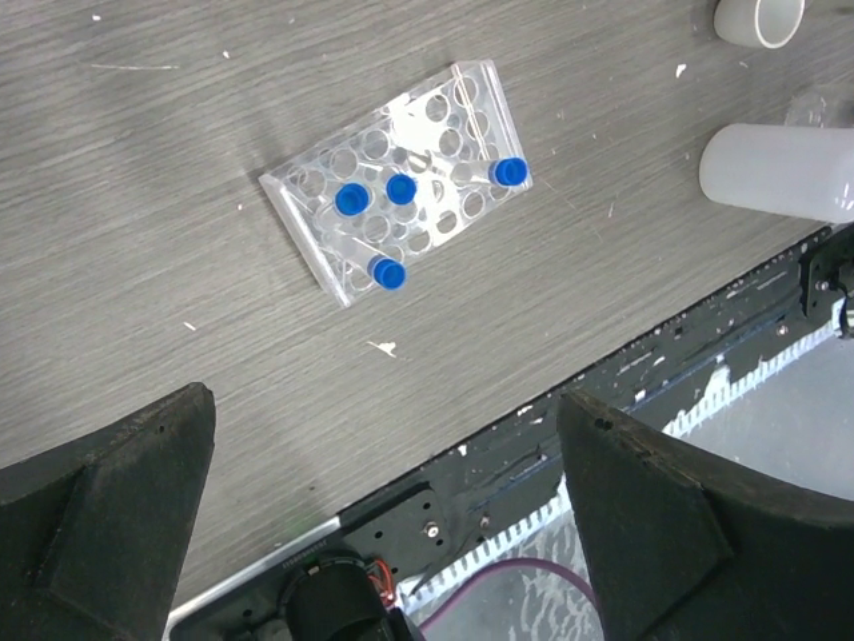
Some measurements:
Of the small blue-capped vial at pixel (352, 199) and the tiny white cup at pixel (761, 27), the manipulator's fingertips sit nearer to the small blue-capped vial.
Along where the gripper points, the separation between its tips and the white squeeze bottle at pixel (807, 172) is 229 mm.
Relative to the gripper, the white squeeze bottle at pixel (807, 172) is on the right.
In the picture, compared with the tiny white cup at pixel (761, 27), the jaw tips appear lower.
